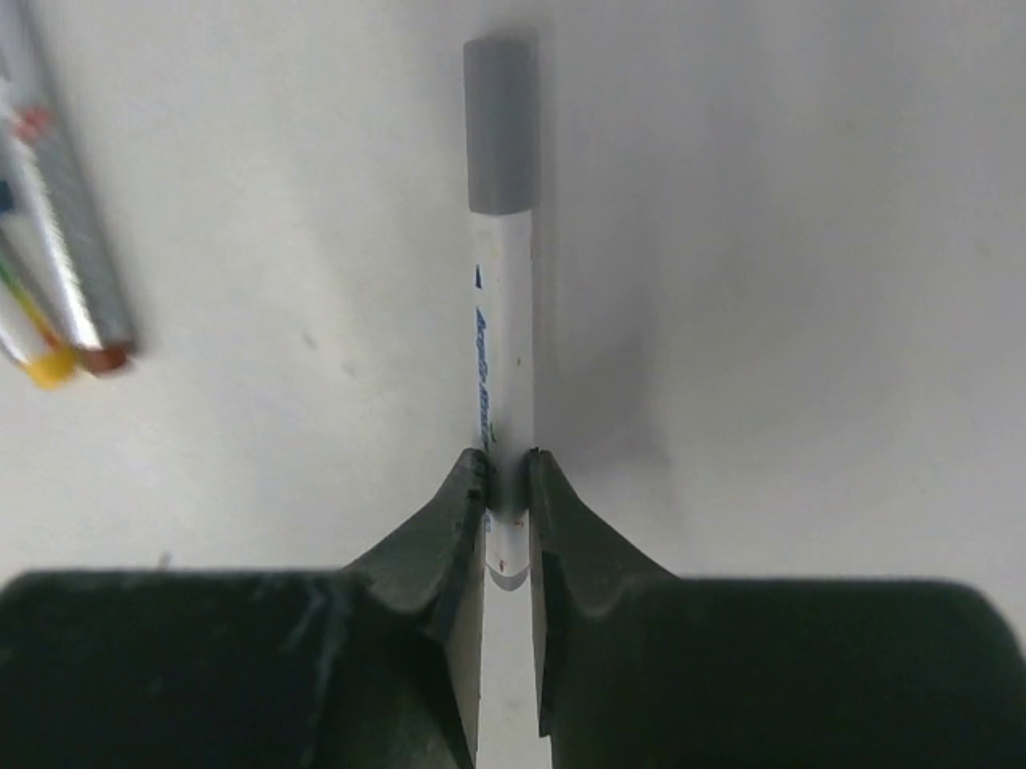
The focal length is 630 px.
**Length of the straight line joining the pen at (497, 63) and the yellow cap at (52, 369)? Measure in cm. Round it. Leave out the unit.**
12

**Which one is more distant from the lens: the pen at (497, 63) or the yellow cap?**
yellow cap

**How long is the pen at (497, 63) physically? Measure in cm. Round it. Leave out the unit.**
13

